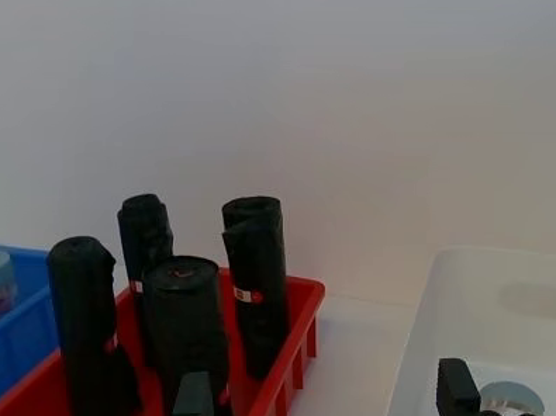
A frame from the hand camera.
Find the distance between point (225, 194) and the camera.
Along the camera's viewing axis, point (225, 194) is 0.625 metres out.
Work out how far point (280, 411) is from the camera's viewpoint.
The distance from the camera to point (280, 411) comes out to 0.427 metres.
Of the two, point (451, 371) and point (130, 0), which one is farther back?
Seen from the camera, of point (451, 371) and point (130, 0) the further one is point (130, 0).
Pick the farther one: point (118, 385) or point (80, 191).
Of point (118, 385) and point (80, 191), the more remote from the camera is point (80, 191).
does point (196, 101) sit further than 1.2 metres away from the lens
no
